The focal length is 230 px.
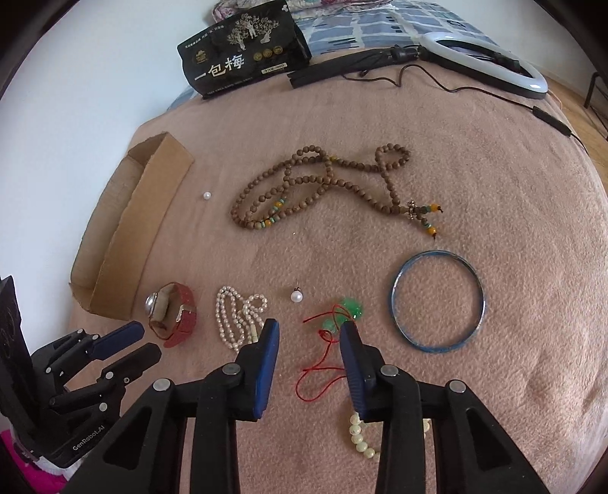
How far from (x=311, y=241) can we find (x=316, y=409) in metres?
0.126

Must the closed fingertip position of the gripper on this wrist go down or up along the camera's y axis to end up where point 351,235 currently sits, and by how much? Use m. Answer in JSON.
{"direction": "up", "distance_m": 0.058}

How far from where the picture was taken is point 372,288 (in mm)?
156

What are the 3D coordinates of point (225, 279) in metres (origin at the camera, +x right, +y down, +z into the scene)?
(-0.071, 0.014, 0.199)

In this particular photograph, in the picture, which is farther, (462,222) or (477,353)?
(462,222)

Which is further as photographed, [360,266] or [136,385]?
[136,385]

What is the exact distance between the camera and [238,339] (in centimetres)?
17.5

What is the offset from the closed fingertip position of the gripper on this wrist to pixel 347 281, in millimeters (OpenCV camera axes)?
(28, -24, 34)

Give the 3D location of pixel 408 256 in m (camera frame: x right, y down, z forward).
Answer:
(0.073, -0.005, 0.154)

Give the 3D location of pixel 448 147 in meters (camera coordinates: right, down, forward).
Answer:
(0.135, -0.109, 0.170)

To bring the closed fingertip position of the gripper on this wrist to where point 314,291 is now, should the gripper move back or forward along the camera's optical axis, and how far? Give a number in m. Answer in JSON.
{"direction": "forward", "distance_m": 0.040}

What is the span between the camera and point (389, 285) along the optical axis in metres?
0.152

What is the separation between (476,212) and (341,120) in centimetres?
17.1

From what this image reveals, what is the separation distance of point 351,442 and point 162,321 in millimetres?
209

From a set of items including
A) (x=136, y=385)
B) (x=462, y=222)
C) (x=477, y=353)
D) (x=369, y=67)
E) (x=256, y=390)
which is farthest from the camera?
(x=369, y=67)

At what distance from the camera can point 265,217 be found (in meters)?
0.202

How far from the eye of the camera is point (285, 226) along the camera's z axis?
0.197 m

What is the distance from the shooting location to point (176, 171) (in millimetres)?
266

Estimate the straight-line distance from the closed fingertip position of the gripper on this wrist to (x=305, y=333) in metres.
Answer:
0.034

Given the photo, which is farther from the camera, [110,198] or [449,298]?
[110,198]

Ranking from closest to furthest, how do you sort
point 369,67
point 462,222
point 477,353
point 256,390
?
point 256,390, point 477,353, point 462,222, point 369,67

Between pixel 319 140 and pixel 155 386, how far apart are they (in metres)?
0.245

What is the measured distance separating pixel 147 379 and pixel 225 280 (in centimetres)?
16.2

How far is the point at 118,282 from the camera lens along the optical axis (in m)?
0.210

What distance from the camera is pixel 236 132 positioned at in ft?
0.915

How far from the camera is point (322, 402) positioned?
0.141 metres

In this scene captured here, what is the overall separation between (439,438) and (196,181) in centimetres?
33.0
